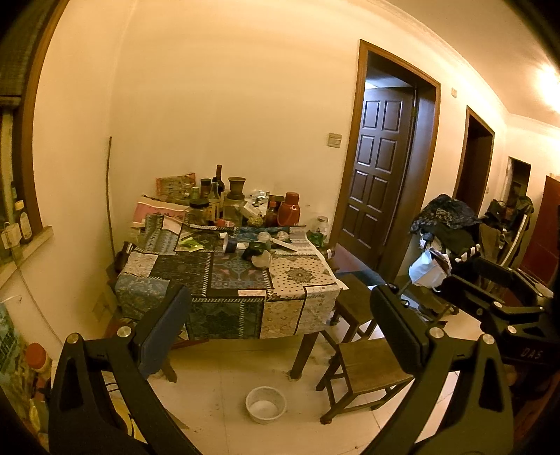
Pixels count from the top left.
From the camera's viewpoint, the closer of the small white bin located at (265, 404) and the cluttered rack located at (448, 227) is the small white bin.
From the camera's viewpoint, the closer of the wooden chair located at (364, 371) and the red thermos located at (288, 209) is the wooden chair.
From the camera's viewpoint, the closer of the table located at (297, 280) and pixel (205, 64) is the table located at (297, 280).
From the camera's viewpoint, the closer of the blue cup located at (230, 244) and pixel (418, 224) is the blue cup located at (230, 244).
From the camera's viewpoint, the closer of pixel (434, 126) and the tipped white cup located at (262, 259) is the tipped white cup located at (262, 259).
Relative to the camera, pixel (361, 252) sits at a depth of 2.258 metres.
